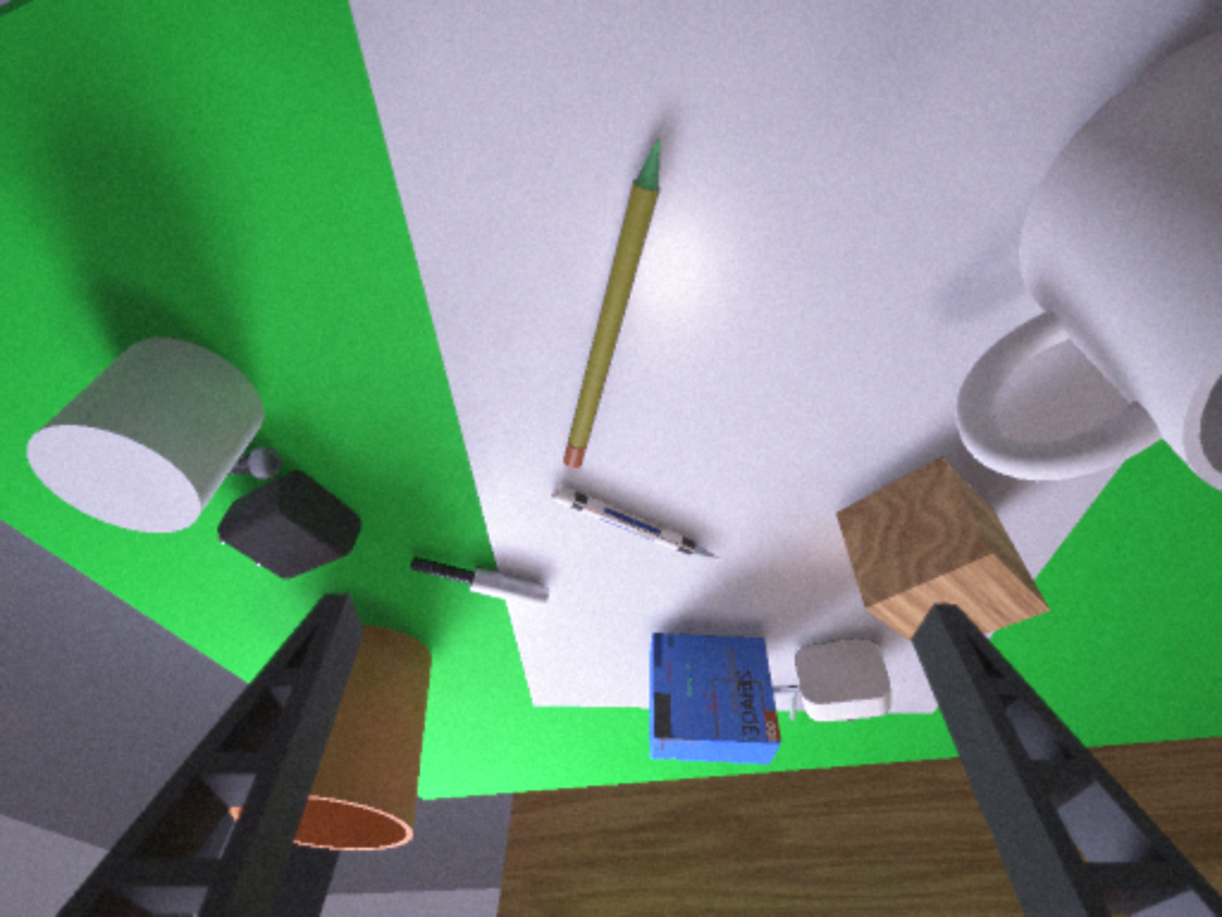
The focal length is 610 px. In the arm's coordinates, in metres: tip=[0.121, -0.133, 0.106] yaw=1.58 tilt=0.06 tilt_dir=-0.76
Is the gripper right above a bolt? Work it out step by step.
Bolt: pixel (258, 464)
Where the gripper would land: (641, 303)
Gap right in the picture ≈ -0.146 m
Gap up in the picture ≈ -0.073 m
Picture right, in the arm's axes = (cos(yaw), sin(yaw)) = (cos(1.58), sin(1.58)) = (-0.009, 1.000)
Picture up, in the arm's axes = (-sin(yaw), cos(yaw)) = (-1.000, -0.009)
Move = gap right × picture right + gap up × picture up = -0.146 × (-0.009, 1.000) + (-0.073) × (-1.000, -0.009) = (0.074, -0.145) m
Goal = tip + move = (0.121, -0.133) + (0.074, -0.145) = (0.195, -0.278) m
Length of the move = √(0.074² + (-0.145)²) = 0.163 m
Lined up (within 0.02 m)? 0.163 ≥ 0.02, so no
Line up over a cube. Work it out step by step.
Cube: pixel (936, 552)
Where the gripper would land: (641, 303)
Gap right in the picture ≈ 0.111 m
Gap up in the picture ≈ -0.071 m
Picture right, in the arm's axes = (cos(yaw), sin(yaw)) = (cos(1.58), sin(1.58)) = (-0.009, 1.000)
Picture up, in the arm's axes = (-sin(yaw), cos(yaw)) = (-1.000, -0.009)
Move = gap right × picture right + gap up × picture up = 0.111 × (-0.009, 1.000) + (-0.071) × (-1.000, -0.009) = (0.070, 0.112) m
Goal = tip + move = (0.121, -0.133) + (0.070, 0.112) = (0.191, -0.021) m
Length of the move = √(0.070² + 0.112²) = 0.132 m
Lined up already (within 0.02 m)? 0.132 ≥ 0.02, so no
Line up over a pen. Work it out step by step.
Pen: pixel (614, 304)
Where the gripper would land: (641, 303)
Gap right in the picture ≈ -0.009 m
Gap up in the picture ≈ 0.004 m
Picture right, in the arm's axes = (cos(yaw), sin(yaw)) = (cos(1.58), sin(1.58)) = (-0.009, 1.000)
Picture up, in the arm's axes = (-sin(yaw), cos(yaw)) = (-1.000, -0.009)
Move = gap right × picture right + gap up × picture up = -0.009 × (-0.009, 1.000) + 0.004 × (-1.000, -0.009) = (-0.004, -0.009) m
Goal = tip + move = (0.121, -0.133) + (-0.004, -0.009) = (0.117, -0.142) m
Length of the move = √((-0.004)² + (-0.009)²) = 0.010 m
Lined up already (within 0.02 m)? 0.010 < 0.02, so yes
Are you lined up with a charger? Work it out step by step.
Charger: pixel (289, 526)
Where the gripper would land: (641, 303)
Gap right in the picture ≈ -0.135 m
Gap up in the picture ≈ -0.095 m
Picture right, in the arm's axes = (cos(yaw), sin(yaw)) = (cos(1.58), sin(1.58)) = (-0.009, 1.000)
Picture up, in the arm's axes = (-sin(yaw), cos(yaw)) = (-1.000, -0.009)
Move = gap right × picture right + gap up × picture up = -0.135 × (-0.009, 1.000) + (-0.095) × (-1.000, -0.009) = (0.096, -0.134) m
Goal = tip + move = (0.121, -0.133) + (0.096, -0.134) = (0.217, -0.267) m
Length of the move = √(0.096² + (-0.134)²) = 0.165 m
Lined up (within 0.02 m)? 0.165 ≥ 0.02, so no
